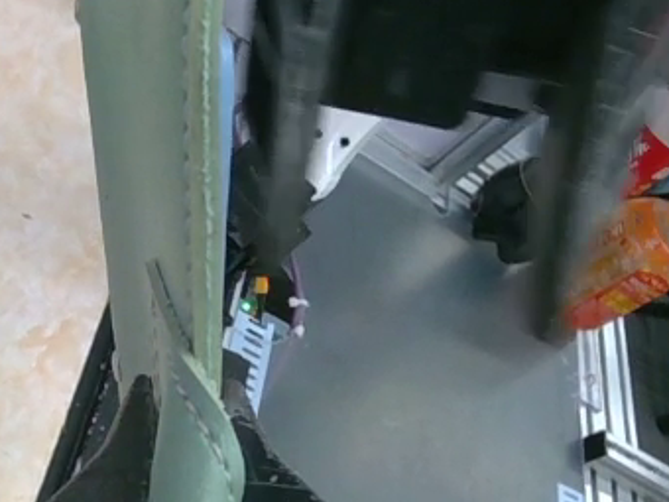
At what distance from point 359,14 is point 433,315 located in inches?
27.24

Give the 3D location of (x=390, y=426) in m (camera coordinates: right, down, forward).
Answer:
(0.047, 0.157, 0.773)

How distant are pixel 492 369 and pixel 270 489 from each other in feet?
2.731

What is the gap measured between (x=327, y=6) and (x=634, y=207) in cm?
83.8

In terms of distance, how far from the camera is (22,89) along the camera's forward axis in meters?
0.710

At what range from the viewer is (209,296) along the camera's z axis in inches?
3.71

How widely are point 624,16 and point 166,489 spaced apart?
0.130 meters

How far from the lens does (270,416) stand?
69.3 centimetres

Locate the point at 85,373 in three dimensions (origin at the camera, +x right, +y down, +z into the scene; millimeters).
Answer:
(-185, 90, 609)

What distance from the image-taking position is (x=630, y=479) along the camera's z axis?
0.932 m

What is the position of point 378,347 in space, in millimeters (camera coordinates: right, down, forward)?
(38, 91, 818)

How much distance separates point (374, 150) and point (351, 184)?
72 mm

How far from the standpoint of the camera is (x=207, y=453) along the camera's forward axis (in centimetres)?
9.0

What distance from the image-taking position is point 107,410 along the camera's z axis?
0.591 meters

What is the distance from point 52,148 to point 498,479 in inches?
20.07

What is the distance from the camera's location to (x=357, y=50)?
8.79 inches

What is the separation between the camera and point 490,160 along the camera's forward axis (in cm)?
105.8

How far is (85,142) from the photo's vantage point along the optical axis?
0.722m
